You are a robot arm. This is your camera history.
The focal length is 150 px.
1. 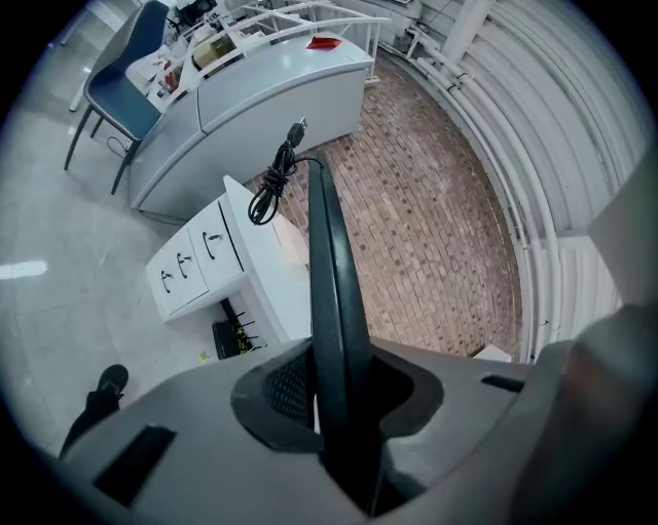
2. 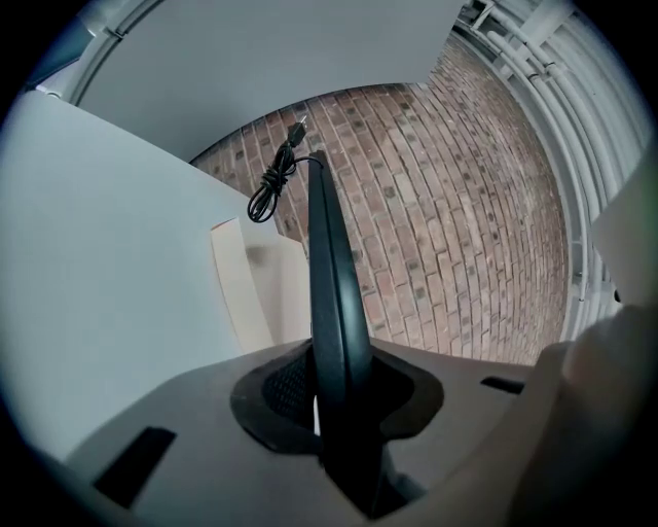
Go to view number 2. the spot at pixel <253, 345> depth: 199 mm.
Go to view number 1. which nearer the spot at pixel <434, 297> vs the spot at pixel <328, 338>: The spot at pixel <328, 338>.
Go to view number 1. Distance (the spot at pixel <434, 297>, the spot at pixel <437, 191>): 831 mm.
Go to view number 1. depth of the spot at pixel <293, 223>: 1059 mm.
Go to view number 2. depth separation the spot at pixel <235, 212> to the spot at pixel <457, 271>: 199 mm.
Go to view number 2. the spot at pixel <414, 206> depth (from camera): 483 mm.
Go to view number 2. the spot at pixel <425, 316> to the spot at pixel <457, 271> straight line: 211 mm.
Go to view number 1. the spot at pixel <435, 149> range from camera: 973 mm.
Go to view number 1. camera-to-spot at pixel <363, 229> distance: 1044 mm.
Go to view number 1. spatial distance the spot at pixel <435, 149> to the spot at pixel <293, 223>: 1310 mm.
